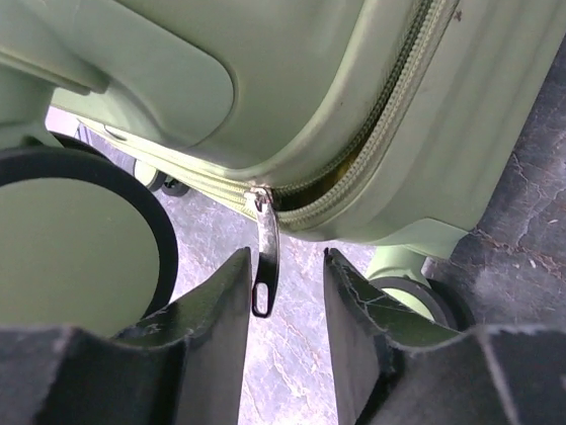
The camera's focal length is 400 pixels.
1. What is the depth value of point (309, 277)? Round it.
29 cm
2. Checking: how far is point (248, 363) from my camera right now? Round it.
32 cm
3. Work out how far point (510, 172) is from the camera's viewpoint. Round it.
20 cm
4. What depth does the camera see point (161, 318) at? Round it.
8 cm
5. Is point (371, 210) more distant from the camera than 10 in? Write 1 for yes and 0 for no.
0
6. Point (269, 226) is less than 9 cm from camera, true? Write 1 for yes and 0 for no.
0
